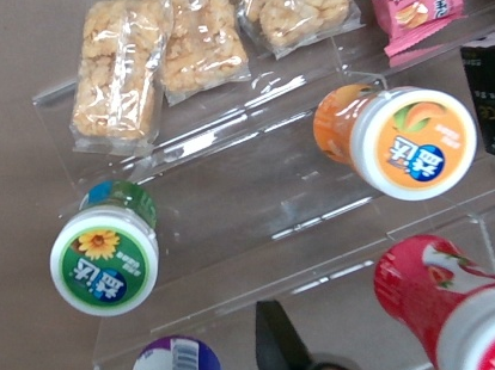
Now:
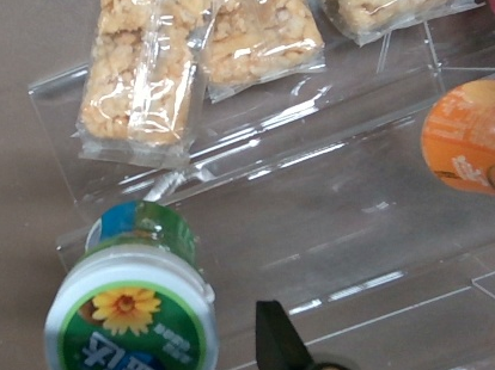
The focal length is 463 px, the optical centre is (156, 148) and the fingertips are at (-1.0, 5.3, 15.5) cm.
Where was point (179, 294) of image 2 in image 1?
[131, 233]
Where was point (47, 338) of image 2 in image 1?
[52, 262]
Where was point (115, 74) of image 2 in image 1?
[96, 88]
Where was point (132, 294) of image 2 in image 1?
[101, 234]
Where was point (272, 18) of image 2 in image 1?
[210, 41]
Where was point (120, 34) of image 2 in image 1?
[98, 57]
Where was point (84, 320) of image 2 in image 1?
[74, 251]
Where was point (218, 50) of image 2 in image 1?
[171, 67]
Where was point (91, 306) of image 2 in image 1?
[77, 242]
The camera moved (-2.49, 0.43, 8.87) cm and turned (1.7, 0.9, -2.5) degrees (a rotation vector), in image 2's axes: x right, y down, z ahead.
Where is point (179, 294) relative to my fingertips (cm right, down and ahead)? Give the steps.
Same point in image 1: (131, 233)
Lens distortion: small
With the camera's turn undone = (131, 233) rotated by (-1.7, -0.9, 2.5) degrees = (120, 246)
Parallax in x = 120 - 179 = -59 px
Pixels from centre = 120 - 156 = -36 px
Depth = (focal length * move right - pixels from centre * move ahead) / parallax = (463 * (-2.49) - (-36) * 8.87) / (-59) = (-1152.87 - (-319.32)) / (-59) = -833.55 / (-59) = 14.1 cm
Right of the camera = (x - centre x) * depth / focal length = (179 - 156) * 14.1 / 463 = 0.7 cm
Down from the camera = (y - centre y) * depth / focal length = (294 - 148) * 14.1 / 463 = 4.4 cm
Offset = (right, down, depth) - fingertips = (0.7, 4.4, 14.1) - (-1.0, 5.3, 15.5) = (1.7, -0.9, -1.4) cm
Between the fingers? yes
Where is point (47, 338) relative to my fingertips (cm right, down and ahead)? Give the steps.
Same point in image 1: (52, 262)
Lens distortion: small
With the camera's turn undone = (52, 262) rotated by (-1.7, -0.9, 2.5) degrees = (38, 272)
Parallax in y = 272 - 338 = -66 px
Pixels from centre = 272 - 148 = 124 px
Depth = (focal length * move down - pixels from centre * move ahead) / parallax = (463 * 0.43 - 124 * 8.87) / (-66) = (199.09 - 1099.88) / (-66) = -900.79 / (-66) = 13.6 cm
Right of the camera = (x - centre x) * depth / focal length = (47 - 156) * 13.6 / 463 = -3.2 cm
Down from the camera = (y - centre y) * depth / focal length = (338 - 148) * 13.6 / 463 = 5.6 cm
Offset = (right, down, depth) - fingertips = (-3.2, 5.6, 13.6) - (-1.0, 5.3, 15.5) = (-2.2, 0.3, -1.9) cm
Between the fingers? maybe
